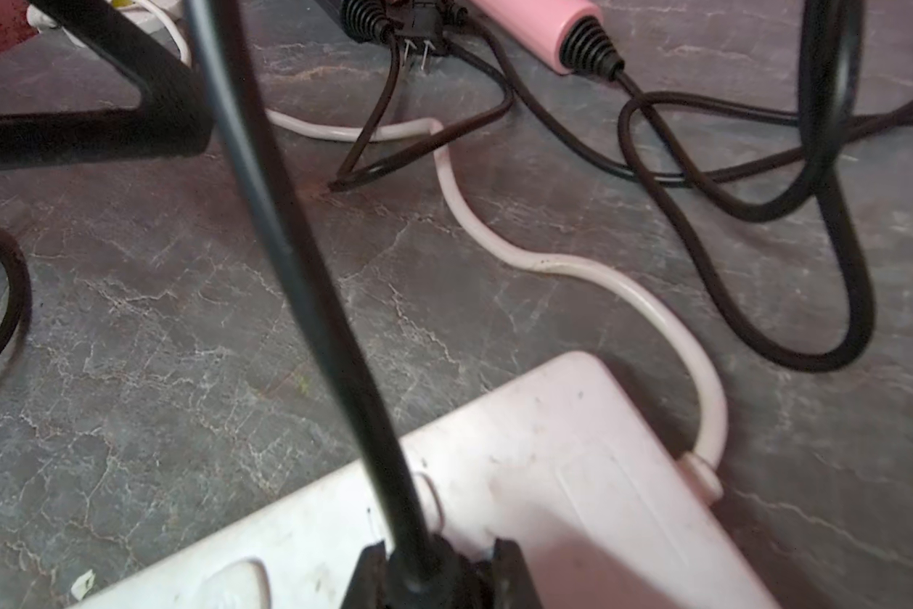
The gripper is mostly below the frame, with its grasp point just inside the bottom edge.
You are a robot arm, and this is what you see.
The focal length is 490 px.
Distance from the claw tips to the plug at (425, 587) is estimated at 2 cm.
